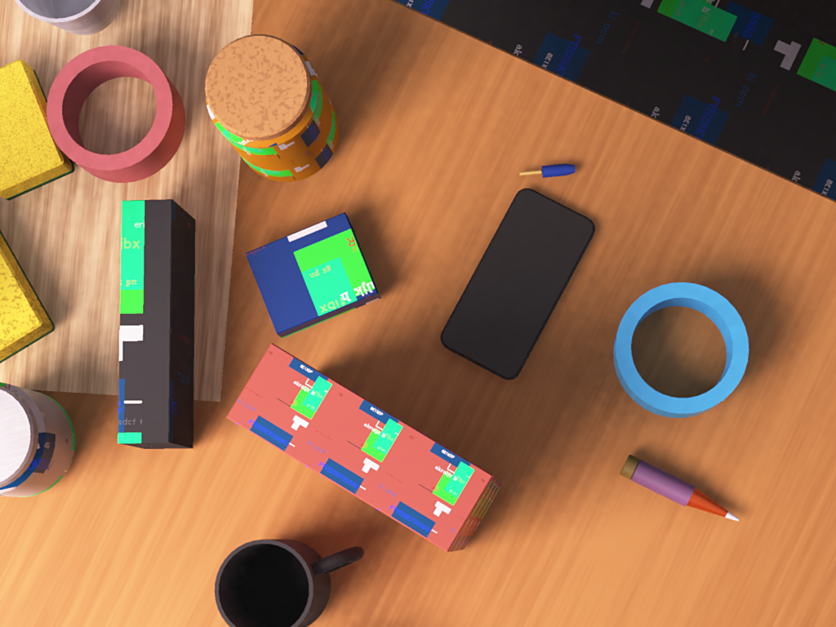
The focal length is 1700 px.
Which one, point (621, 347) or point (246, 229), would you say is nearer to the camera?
point (621, 347)

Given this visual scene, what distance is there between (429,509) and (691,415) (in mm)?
282

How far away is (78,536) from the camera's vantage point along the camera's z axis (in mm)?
1340

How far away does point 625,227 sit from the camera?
52.68 inches

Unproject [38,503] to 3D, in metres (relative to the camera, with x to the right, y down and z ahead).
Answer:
(-0.301, 0.150, 1.346)

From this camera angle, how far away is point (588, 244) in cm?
133.2

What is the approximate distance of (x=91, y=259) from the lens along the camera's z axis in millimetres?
1368

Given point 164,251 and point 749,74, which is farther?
point 749,74

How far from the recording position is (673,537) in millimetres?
1304

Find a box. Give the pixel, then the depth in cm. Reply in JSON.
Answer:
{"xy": [157, 325], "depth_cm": 126.9}

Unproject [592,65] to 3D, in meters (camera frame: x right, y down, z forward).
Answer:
(0.211, -0.300, 2.057)

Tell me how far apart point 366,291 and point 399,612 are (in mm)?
250

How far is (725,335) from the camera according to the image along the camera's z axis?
1.31 metres

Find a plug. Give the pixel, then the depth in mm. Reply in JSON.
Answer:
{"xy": [551, 171], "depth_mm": 1339}

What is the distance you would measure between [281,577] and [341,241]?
10.46 inches

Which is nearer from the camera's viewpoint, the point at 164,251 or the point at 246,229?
the point at 164,251

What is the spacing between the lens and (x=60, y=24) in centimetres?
133.1

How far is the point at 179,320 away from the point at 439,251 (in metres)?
0.21

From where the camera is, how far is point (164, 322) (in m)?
1.27
